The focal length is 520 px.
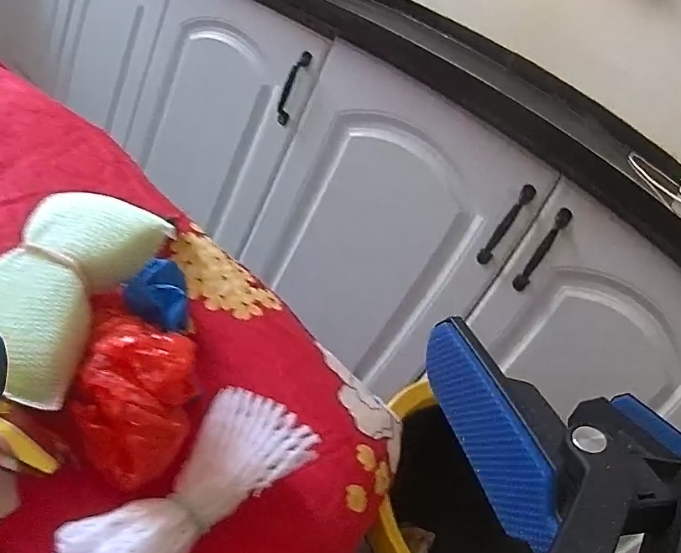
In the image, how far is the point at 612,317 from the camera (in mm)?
630

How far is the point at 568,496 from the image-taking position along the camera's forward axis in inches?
2.95

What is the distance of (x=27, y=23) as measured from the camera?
119.1 centimetres

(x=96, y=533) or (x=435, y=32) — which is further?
(x=435, y=32)

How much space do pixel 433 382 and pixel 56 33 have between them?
143.8 centimetres

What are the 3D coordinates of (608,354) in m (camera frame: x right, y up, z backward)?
(0.375, -0.118, -0.643)

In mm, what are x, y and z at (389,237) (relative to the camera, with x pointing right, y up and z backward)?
(74, 58, -783)

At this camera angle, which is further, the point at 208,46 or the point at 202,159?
the point at 202,159

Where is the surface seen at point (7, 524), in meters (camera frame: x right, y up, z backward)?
(-0.136, -0.119, -0.177)

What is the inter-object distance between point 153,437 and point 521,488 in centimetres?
16.5

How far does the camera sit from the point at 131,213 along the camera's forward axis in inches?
10.29

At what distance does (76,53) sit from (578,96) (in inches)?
48.88

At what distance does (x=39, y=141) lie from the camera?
385 mm

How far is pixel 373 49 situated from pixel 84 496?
2.204 feet

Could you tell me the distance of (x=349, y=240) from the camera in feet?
2.697

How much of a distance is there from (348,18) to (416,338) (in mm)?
492

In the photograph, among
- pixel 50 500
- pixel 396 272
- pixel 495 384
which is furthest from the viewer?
pixel 396 272

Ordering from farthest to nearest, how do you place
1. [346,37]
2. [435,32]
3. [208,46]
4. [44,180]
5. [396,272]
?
[435,32], [208,46], [396,272], [346,37], [44,180]

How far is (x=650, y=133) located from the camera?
996 mm

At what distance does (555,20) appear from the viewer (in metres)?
1.033

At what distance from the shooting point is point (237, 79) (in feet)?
2.802

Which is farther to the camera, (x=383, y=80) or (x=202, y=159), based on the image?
(x=202, y=159)

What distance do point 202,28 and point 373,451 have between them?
833 mm
